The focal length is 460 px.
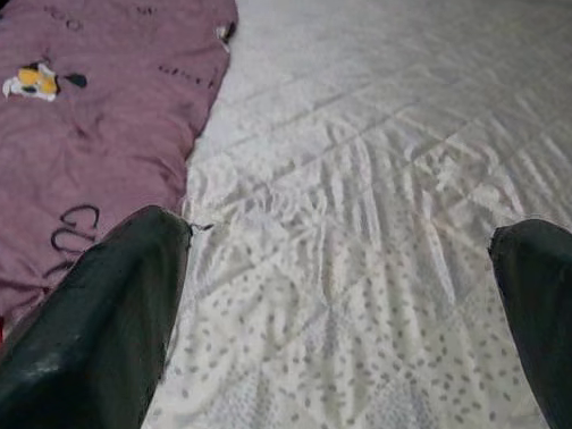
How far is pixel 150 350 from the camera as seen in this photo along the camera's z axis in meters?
0.081

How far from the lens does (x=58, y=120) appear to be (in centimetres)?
65.8

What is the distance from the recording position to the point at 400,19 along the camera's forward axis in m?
1.129

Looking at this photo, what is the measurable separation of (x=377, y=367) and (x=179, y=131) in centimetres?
41.9

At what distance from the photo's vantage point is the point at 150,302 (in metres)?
0.078

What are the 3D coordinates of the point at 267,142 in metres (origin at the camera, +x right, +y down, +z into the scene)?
(-0.027, -0.110, 0.708)

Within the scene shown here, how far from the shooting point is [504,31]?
1.156 metres

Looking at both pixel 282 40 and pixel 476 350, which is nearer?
pixel 476 350

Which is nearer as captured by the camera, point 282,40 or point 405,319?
point 405,319

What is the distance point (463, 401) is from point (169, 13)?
0.880 meters

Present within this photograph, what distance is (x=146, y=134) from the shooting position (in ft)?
2.119

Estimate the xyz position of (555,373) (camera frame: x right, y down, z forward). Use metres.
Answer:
(0.046, 0.027, 0.077)

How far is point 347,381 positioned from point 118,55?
0.677 metres

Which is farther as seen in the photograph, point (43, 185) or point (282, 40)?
point (282, 40)

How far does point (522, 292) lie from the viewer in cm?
8.8

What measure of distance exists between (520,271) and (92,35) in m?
0.931

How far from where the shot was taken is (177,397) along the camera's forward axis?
16.41 inches

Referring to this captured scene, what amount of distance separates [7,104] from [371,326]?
0.602m

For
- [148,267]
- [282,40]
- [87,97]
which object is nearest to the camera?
[148,267]

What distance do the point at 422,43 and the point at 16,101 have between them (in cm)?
82.1

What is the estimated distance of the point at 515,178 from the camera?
0.693 m

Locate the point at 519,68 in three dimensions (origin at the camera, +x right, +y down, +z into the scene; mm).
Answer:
(517, -323, 993)

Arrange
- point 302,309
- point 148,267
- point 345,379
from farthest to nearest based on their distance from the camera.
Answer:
1. point 302,309
2. point 345,379
3. point 148,267
